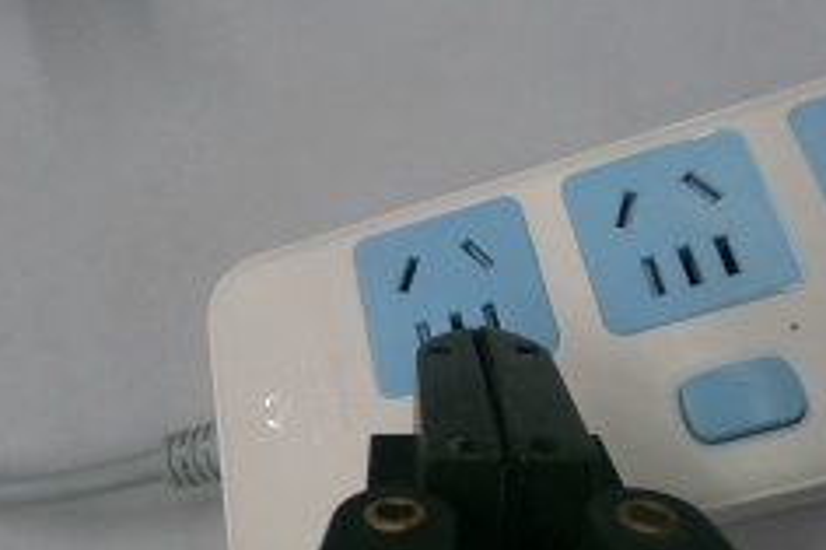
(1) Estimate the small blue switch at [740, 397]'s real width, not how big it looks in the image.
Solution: 0.011 m
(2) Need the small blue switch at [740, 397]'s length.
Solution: 0.018 m
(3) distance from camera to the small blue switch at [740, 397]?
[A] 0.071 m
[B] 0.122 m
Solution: [B] 0.122 m
